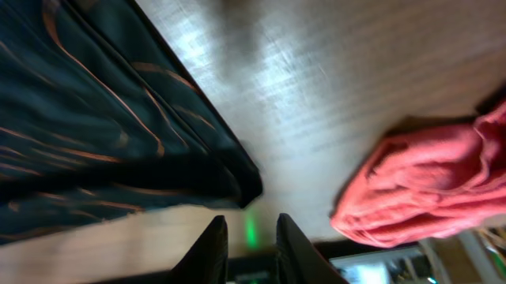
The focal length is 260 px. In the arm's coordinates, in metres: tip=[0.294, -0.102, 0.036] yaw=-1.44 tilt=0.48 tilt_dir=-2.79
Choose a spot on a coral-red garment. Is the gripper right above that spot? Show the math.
Coral-red garment: at (425, 189)
Spot straight below the gripper: (239, 131)
Offset right in the image ≈ 0.115 m
Offset up in the image ≈ -0.049 m
Image right, in the arm's axes = (cos(yaw), sin(yaw)) = (cos(-1.44), sin(-1.44)) = (0.130, -0.991)
Image up, in the arm's axes = (-sin(yaw), cos(yaw)) = (0.991, 0.130)
Move = offset right × image right + offset up × image up = 0.115 × (0.130, -0.991) + (-0.049) × (0.991, 0.130) = (-0.034, -0.120) m
New position = tip + move = (0.294, -0.102) + (-0.034, -0.120) = (0.260, -0.222) m
Distance to move = √((-0.034)² + (-0.120)²) = 0.125 m
Lined up (within 0.02 m)? 0.125 ≥ 0.02, so no
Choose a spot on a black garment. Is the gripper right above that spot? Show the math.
Black garment: at (120, 147)
Spot straight below the gripper: (239, 131)
Offset right in the image ≈ -0.060 m
Offset up in the image ≈ -0.006 m
Image right, in the arm's axes = (cos(yaw), sin(yaw)) = (cos(-1.44), sin(-1.44)) = (0.130, -0.991)
Image up, in the arm's axes = (-sin(yaw), cos(yaw)) = (0.991, 0.130)
Move = offset right × image right + offset up × image up = -0.060 × (0.130, -0.991) + (-0.006) × (0.991, 0.130) = (-0.014, 0.059) m
New position = tip + move = (0.294, -0.102) + (-0.014, 0.059) = (0.280, -0.043) m
Distance to move = √((-0.014)² + 0.059²) = 0.061 m
Lined up (within 0.02 m)? 0.061 ≥ 0.02, so no
